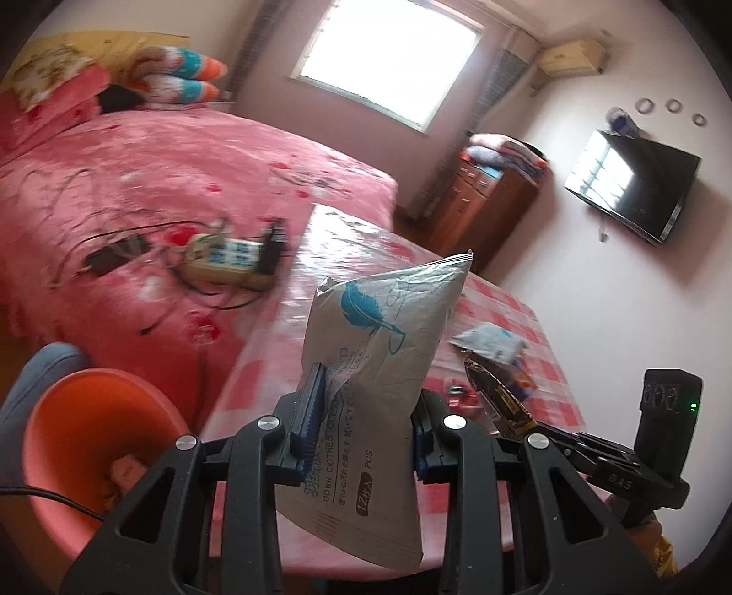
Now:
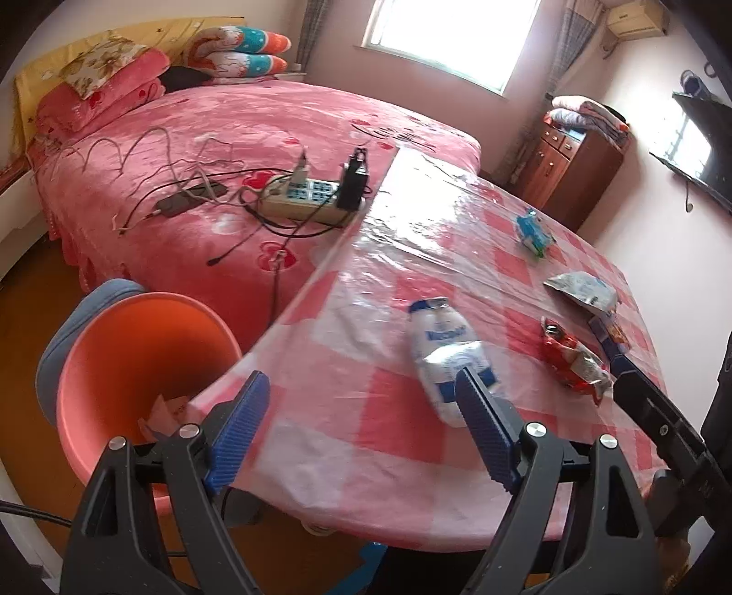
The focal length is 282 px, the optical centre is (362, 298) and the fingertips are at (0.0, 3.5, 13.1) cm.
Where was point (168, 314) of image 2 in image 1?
[109, 390]
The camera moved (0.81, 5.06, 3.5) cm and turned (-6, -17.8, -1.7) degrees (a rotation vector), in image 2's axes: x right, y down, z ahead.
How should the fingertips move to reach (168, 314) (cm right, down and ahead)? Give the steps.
In image 1: (109, 390)
Lens distortion: too large to triangulate
Depth ≈ 25.2 cm
Right of the camera ≈ -20.9 cm
Down from the camera ≈ 1.7 cm
Offset = (right, down, depth) − fingertips = (-20.9, 1.7, 25.2) − (0.0, 3.5, 13.1) = (-20.9, -1.8, 12.1) cm
Between the fingers? no
